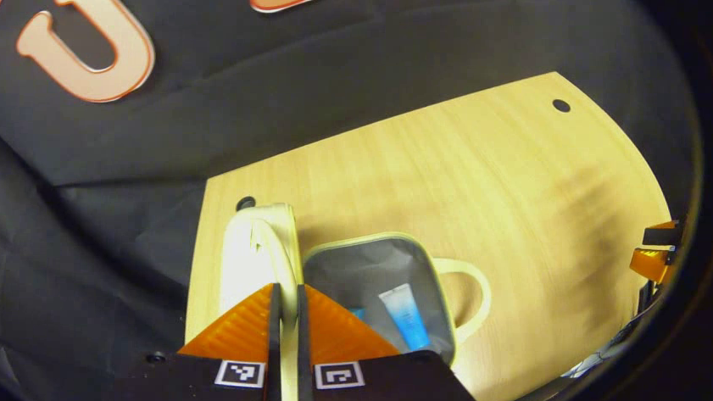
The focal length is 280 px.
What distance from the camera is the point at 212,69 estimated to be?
1.146 feet

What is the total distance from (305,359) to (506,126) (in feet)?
1.78

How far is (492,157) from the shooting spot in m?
0.45

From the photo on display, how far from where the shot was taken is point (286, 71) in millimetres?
397

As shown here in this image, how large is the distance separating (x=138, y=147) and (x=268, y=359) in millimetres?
600

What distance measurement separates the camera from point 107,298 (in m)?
0.53

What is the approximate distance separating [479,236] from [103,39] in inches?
27.16

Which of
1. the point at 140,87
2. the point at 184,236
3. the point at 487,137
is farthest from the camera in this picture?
the point at 184,236

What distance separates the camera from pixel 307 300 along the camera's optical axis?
0.440ft

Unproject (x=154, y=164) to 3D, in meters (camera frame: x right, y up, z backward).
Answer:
(-0.460, 0.087, -0.493)

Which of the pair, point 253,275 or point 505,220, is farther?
point 505,220

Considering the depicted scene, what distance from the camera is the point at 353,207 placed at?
1.717 feet

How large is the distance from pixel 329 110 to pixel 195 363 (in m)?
0.51

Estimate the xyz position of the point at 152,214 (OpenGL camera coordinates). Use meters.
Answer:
(-0.624, -0.066, -0.668)

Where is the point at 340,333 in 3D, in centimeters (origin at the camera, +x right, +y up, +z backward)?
(-0.3, -6.6, -10.5)

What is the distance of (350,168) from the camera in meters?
0.58

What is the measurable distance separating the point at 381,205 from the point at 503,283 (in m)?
0.27

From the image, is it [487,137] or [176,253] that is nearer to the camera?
[487,137]

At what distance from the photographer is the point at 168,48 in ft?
0.91

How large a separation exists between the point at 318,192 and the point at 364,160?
0.12 meters

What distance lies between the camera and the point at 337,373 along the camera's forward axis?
2.85 inches

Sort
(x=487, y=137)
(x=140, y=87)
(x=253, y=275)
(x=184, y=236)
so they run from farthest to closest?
(x=184, y=236) > (x=487, y=137) > (x=140, y=87) > (x=253, y=275)

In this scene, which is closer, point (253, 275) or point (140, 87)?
point (253, 275)
